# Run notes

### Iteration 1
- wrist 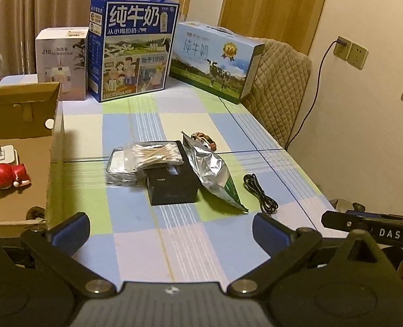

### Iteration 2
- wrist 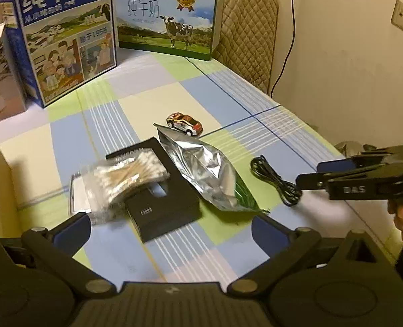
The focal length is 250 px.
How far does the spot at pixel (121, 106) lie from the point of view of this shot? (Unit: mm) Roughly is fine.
463

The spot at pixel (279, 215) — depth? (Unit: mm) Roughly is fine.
338

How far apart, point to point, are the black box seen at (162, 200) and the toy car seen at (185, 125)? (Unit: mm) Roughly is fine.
174

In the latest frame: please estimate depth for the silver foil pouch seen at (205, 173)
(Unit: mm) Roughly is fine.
321

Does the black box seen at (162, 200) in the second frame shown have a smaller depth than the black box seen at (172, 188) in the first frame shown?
Yep

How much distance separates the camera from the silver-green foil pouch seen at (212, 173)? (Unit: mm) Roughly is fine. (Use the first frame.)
441

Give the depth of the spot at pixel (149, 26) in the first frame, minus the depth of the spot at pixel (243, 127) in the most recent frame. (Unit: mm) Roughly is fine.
114

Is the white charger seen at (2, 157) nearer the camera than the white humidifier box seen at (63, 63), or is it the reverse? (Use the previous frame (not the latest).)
white charger

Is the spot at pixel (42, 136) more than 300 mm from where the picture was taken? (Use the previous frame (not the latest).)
Yep

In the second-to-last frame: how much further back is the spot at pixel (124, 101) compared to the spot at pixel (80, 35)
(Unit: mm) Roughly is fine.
152

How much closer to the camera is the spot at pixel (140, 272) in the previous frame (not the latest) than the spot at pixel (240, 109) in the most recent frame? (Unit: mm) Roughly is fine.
184

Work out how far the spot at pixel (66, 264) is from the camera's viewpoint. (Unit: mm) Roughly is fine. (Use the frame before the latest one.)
66

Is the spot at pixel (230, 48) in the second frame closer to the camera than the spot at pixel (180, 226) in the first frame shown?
Nope

